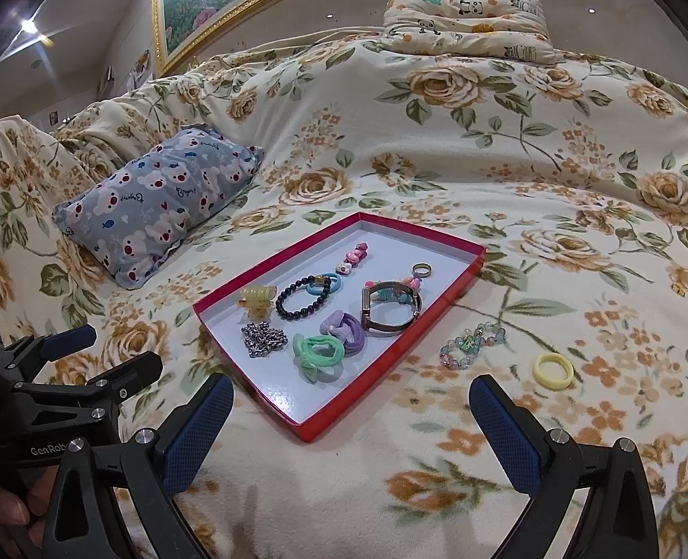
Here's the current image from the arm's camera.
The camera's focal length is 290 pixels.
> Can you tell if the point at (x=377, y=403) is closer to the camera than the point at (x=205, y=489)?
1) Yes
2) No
2
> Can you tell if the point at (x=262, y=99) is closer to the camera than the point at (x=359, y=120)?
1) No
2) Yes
1
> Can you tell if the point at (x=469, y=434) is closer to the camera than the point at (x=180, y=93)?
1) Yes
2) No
1
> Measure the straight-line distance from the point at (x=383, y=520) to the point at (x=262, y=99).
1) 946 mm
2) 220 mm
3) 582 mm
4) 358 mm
1
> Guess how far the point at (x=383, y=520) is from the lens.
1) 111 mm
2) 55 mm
1
